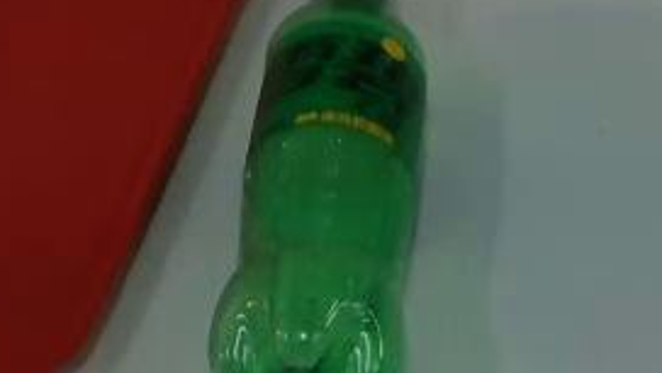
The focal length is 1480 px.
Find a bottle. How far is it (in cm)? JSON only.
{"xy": [307, 323], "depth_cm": 46.2}
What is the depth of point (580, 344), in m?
0.516
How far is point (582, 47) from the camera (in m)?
0.624
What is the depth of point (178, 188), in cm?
56.9
